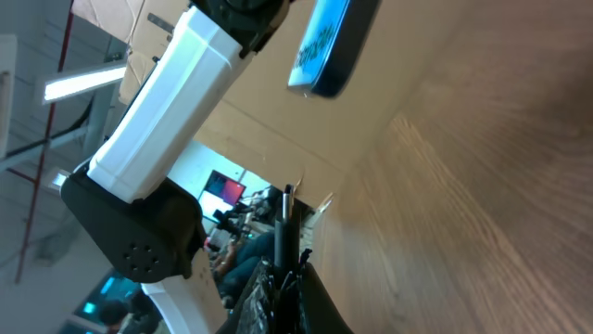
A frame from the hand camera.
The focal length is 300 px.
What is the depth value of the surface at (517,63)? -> approximately 0.434 m
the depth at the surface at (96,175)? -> approximately 0.265 m
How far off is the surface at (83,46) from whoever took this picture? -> approximately 2.900 m
